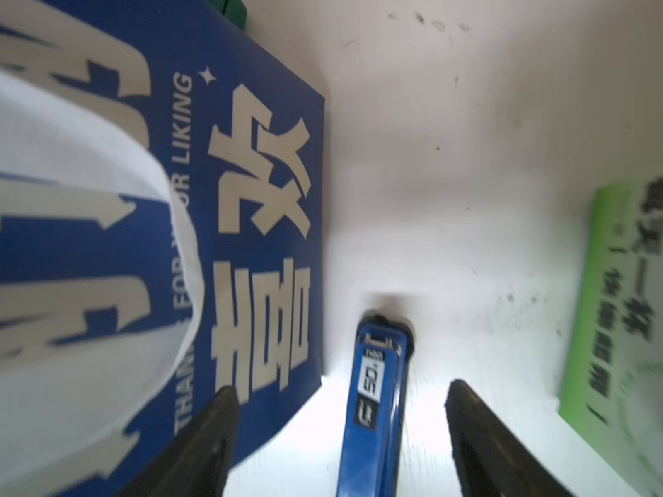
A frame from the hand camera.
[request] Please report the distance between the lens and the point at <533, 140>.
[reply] 16.6 cm
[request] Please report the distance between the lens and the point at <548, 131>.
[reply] 16.3 cm
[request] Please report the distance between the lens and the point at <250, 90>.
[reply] 14.6 cm
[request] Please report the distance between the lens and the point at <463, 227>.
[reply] 17.8 cm
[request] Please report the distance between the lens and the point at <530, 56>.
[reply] 16.6 cm
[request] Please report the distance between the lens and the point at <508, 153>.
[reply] 17.0 cm
